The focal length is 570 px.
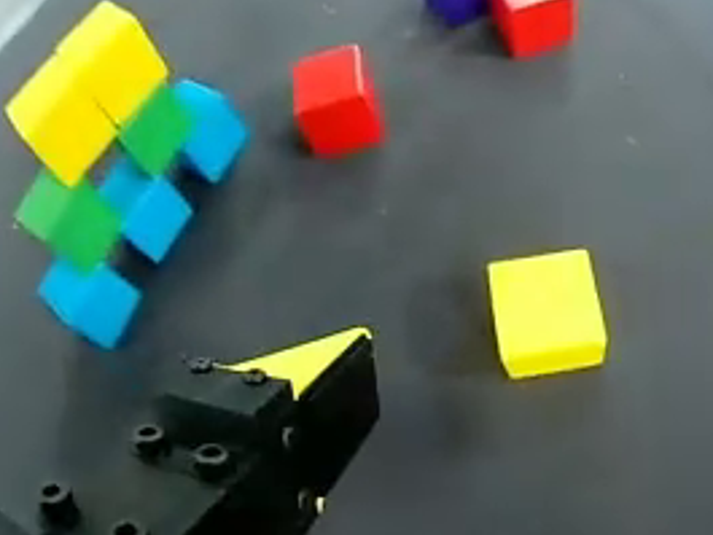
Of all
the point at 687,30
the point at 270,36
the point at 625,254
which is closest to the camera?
the point at 625,254

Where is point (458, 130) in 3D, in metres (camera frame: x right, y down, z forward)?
(0.042, -0.058, 0.230)

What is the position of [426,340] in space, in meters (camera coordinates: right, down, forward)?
(0.023, 0.025, 0.197)

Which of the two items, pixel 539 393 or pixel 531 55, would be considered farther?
pixel 531 55

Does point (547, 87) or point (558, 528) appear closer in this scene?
point (558, 528)

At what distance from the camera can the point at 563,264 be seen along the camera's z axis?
15.9 cm

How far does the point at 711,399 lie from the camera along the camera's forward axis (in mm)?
154

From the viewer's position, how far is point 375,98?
252 mm

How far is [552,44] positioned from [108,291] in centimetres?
22.6

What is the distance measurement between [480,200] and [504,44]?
0.087 meters

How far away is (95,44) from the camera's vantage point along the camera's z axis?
0.189 m

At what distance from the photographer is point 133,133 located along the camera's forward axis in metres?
0.209

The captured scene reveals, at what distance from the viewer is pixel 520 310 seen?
158 mm

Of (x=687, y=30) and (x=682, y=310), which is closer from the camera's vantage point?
(x=682, y=310)

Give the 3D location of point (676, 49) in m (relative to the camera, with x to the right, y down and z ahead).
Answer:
(0.143, -0.098, 0.213)

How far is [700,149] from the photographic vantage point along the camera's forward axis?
0.622ft

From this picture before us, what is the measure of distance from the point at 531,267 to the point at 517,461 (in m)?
0.063

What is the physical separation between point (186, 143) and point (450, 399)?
0.147 m

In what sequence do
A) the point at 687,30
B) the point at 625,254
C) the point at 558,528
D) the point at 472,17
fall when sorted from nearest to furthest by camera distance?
the point at 558,528
the point at 625,254
the point at 687,30
the point at 472,17

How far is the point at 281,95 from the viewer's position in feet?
0.895

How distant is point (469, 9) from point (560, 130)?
8.5cm

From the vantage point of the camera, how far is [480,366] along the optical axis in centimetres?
18.7

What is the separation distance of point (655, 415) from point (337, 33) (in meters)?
0.234
